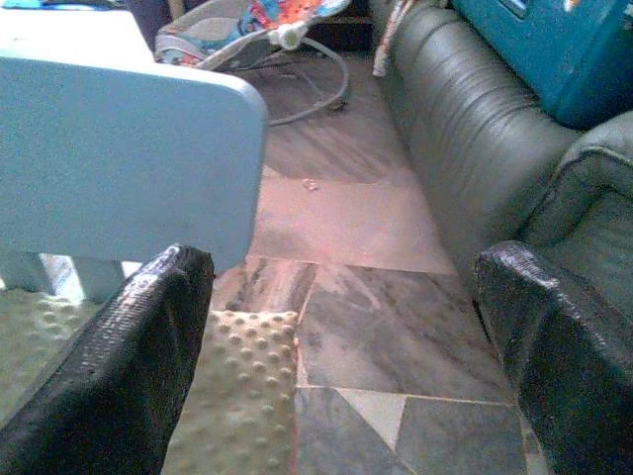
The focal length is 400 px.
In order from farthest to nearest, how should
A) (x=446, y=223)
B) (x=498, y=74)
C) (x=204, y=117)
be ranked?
(x=446, y=223)
(x=498, y=74)
(x=204, y=117)

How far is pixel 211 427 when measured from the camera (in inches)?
13.05

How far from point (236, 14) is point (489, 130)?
3.421ft

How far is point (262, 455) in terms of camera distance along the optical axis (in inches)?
12.74

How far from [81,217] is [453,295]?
78.7 cm

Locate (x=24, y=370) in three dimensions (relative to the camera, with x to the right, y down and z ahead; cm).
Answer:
(-25.9, 12.0, 35.3)

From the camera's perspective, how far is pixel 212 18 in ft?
4.41

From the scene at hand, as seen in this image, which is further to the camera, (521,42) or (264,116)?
(521,42)

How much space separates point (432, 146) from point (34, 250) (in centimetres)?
77.7

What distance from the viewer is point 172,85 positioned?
281 mm

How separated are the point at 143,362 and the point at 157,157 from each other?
282mm

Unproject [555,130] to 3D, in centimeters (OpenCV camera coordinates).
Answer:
(35.0, -15.3, 58.8)

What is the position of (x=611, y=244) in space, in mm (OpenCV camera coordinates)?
(371, 13, 504)

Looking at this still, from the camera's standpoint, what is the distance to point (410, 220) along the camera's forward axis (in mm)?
1070

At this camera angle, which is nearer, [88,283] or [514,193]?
[88,283]

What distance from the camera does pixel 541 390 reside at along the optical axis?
0.07m

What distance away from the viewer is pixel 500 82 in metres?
0.71

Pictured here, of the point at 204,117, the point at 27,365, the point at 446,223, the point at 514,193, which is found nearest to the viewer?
the point at 204,117

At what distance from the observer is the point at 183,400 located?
0.277ft

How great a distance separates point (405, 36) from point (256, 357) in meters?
0.95

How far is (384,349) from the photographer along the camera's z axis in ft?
2.73

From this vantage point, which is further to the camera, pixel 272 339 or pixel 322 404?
pixel 322 404

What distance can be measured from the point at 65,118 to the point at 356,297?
70.6 centimetres
